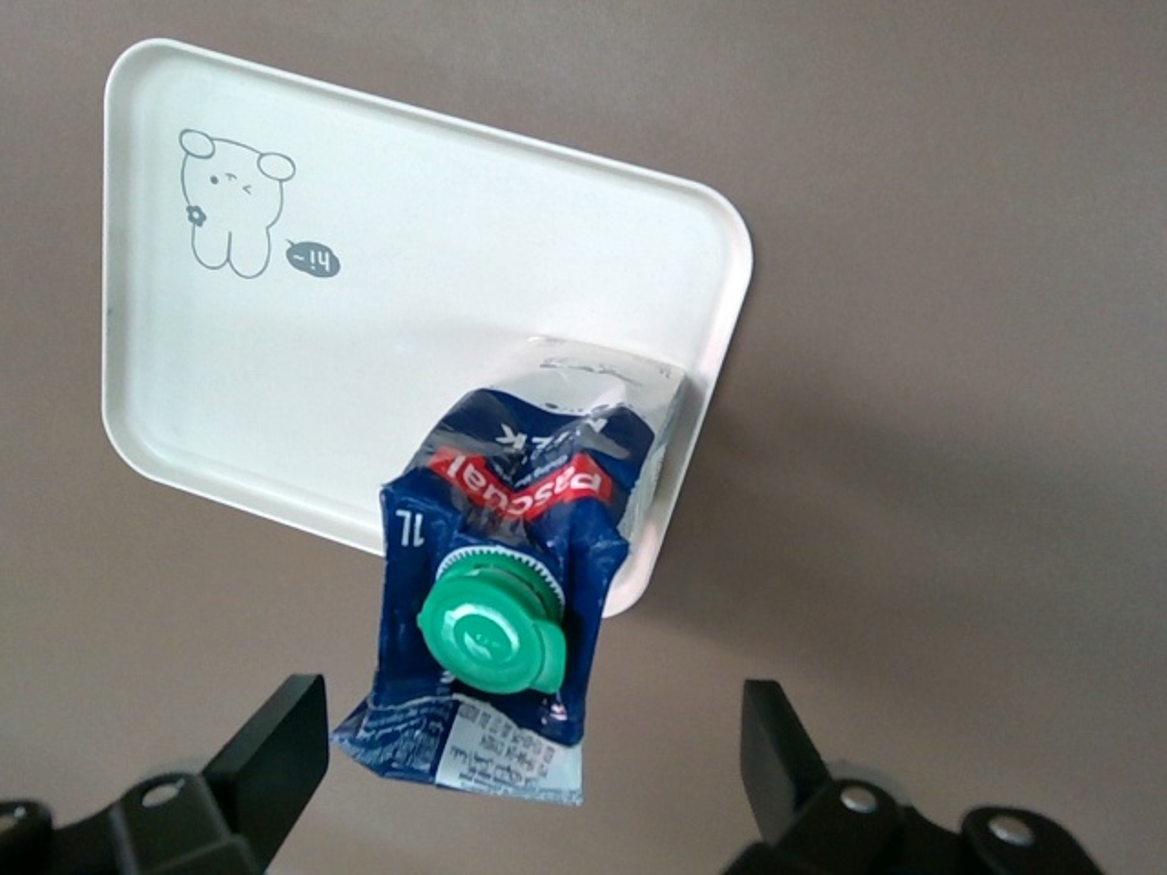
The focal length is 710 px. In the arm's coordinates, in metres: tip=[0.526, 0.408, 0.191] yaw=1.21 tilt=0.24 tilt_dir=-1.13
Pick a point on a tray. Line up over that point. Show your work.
Tray: at (330, 254)
Going straight down, the gripper lands at: (541, 697)
Error right in the picture: about -0.145 m
Error up in the picture: about 0.094 m
Picture right, in the arm's axes = (cos(yaw), sin(yaw)) = (cos(1.21), sin(1.21)) = (0.353, 0.936)
Picture up, in the arm's axes = (-sin(yaw), cos(yaw)) = (-0.936, 0.353)
Move = error right * picture right + error up * picture up = -0.145 * (0.353, 0.936) + 0.094 * (-0.936, 0.353) = (-0.139, -0.103) m
Goal = tip + move = (0.526, 0.408) + (-0.139, -0.103) = (0.387, 0.305) m
Distance to move = sqrt((-0.139)^2 + (-0.103)^2) = 0.173 m
Lined up to begin with (within 0.02 m)? 0.173 >= 0.02, so no
